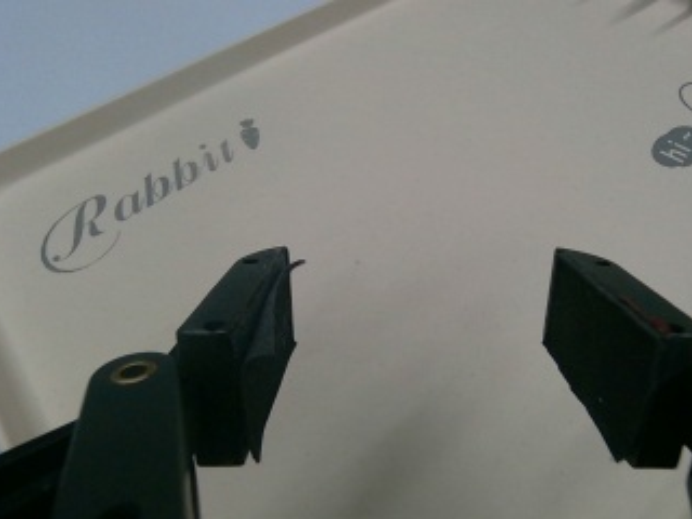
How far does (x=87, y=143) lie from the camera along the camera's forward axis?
0.712ft

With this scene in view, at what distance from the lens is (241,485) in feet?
0.451

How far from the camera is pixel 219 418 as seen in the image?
7.3cm

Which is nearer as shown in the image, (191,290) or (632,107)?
(191,290)

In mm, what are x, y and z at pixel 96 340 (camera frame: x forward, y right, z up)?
(166, -85, -28)

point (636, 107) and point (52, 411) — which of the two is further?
point (636, 107)

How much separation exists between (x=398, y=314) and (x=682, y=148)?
0.152 meters

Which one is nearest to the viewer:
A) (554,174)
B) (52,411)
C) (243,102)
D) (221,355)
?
(221,355)

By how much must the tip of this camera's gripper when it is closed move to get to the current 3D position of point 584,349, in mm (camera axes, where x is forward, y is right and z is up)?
(-28, 28, -9)

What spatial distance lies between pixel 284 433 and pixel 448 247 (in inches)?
3.48

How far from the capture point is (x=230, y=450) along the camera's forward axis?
2.91 inches

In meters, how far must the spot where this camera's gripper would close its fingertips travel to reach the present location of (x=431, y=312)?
0.054

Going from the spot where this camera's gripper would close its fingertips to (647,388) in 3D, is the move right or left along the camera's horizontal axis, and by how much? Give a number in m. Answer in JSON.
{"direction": "right", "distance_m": 0.028}

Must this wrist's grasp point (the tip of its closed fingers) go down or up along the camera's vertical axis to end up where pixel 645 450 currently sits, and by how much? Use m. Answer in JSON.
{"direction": "down", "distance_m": 0.023}

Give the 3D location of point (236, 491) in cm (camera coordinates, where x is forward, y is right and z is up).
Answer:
(13.6, -3.1, -6.7)

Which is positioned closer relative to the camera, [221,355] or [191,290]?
[221,355]

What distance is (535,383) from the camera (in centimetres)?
14.7

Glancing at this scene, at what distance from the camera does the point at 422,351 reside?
156mm

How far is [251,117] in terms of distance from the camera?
0.223 m

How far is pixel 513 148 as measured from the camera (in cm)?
20.4

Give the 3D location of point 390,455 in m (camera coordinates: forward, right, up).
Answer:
(0.139, 0.013, -0.058)

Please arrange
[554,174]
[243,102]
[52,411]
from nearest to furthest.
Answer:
[52,411] → [554,174] → [243,102]

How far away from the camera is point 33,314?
0.173 metres

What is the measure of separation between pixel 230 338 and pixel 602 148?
196 millimetres

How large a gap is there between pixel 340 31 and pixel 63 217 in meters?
0.167

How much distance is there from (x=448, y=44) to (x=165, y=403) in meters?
0.242
